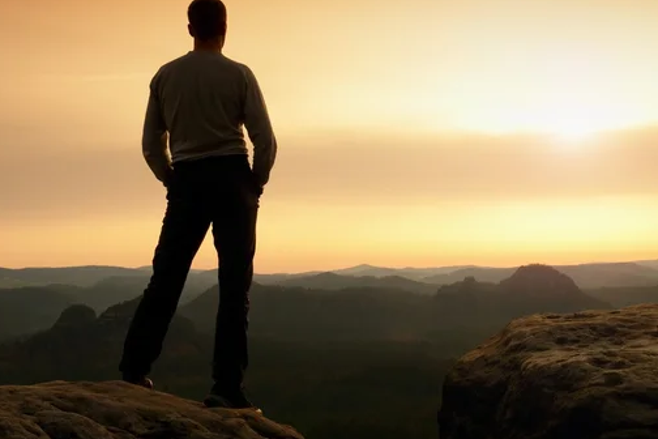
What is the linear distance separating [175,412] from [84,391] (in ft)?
2.74

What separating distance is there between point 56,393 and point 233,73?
335cm

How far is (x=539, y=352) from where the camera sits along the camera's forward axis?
27.6ft

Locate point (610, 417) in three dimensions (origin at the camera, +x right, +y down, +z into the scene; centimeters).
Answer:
(261, 183, 672)

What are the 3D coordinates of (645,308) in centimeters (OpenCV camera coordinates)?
(446, 126, 1016)

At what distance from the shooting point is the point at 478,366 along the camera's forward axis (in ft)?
30.2

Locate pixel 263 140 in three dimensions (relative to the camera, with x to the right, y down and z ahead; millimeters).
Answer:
(-647, -776, 7046)

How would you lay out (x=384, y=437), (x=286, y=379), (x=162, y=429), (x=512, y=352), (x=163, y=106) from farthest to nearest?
1. (x=286, y=379)
2. (x=384, y=437)
3. (x=512, y=352)
4. (x=163, y=106)
5. (x=162, y=429)

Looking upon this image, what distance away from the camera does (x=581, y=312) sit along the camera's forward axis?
10031mm

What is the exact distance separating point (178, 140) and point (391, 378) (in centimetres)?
7241

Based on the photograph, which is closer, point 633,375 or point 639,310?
point 633,375

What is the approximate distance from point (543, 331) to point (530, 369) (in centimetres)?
129

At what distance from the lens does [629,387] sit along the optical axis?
6.90 metres

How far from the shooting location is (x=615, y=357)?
764 centimetres

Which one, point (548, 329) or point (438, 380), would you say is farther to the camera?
point (438, 380)

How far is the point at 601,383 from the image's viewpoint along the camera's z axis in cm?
708

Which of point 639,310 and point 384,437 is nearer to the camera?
point 639,310

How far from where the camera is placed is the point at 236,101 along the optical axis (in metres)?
7.09

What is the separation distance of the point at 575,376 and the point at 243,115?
14.0ft

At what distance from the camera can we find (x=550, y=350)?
8337 millimetres

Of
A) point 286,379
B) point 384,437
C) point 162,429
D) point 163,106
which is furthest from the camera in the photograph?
point 286,379

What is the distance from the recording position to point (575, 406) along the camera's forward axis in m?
6.99

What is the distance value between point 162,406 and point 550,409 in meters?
3.82
